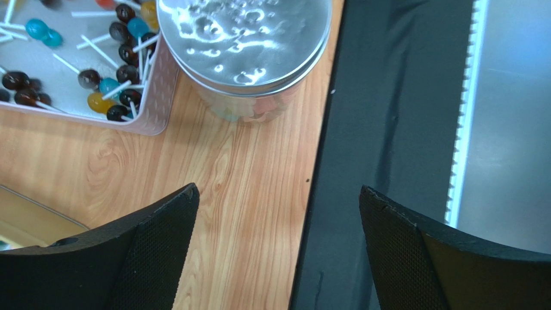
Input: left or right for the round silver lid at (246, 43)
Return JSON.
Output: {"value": "left"}
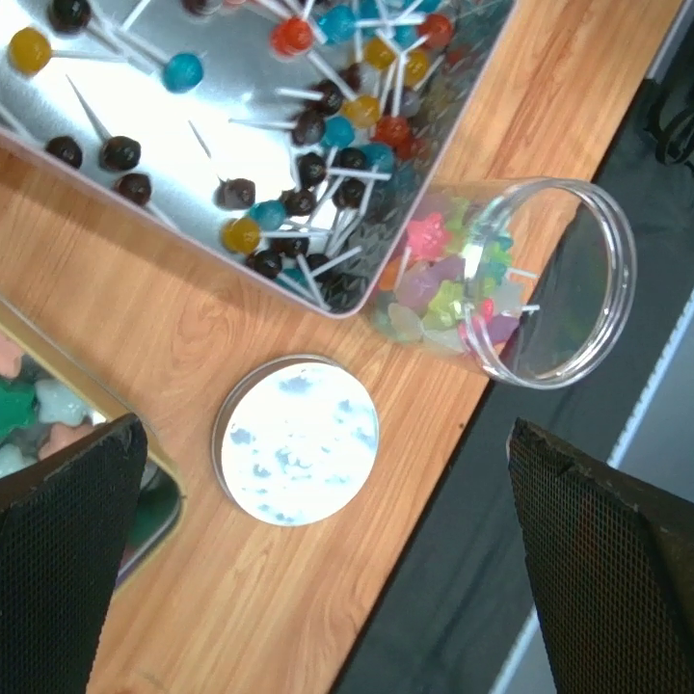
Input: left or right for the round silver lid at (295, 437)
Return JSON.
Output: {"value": "left"}
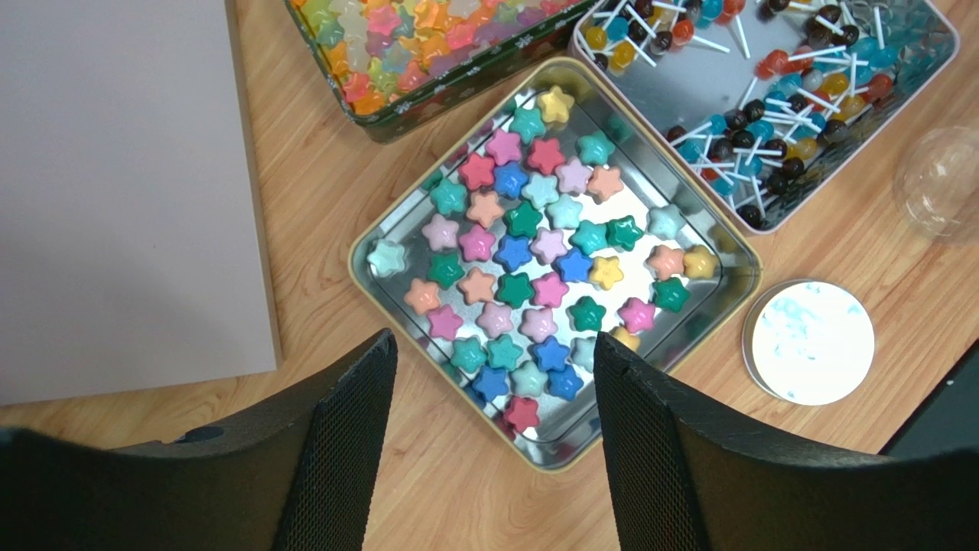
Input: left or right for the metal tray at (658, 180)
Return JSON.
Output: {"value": "right"}
